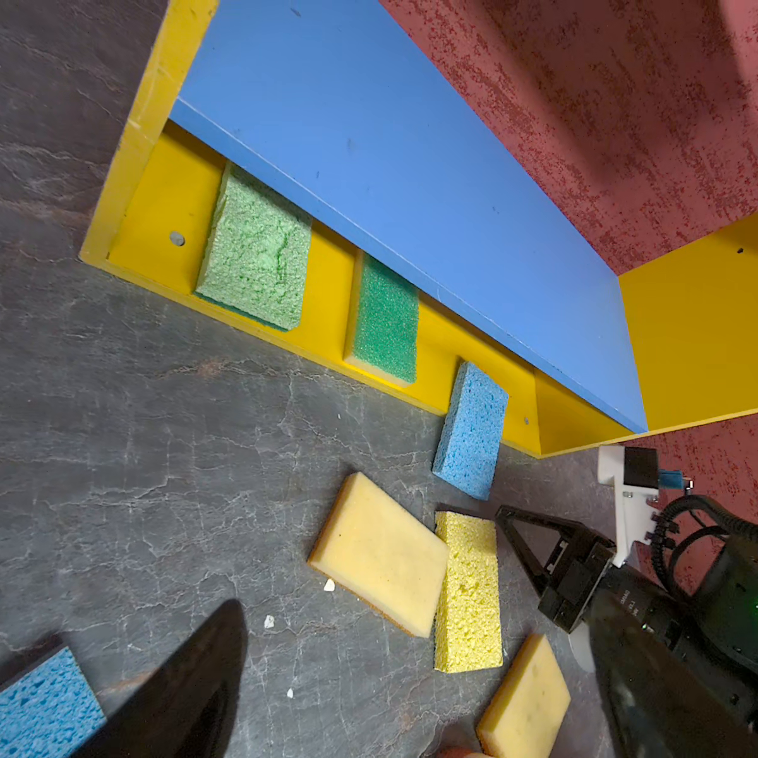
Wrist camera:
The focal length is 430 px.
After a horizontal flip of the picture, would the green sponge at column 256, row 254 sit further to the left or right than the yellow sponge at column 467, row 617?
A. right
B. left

A. right

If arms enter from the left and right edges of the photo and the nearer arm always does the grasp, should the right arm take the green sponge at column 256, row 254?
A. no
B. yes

A. no

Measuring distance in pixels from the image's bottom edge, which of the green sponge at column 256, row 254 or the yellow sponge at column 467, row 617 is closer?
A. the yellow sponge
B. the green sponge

A. the yellow sponge

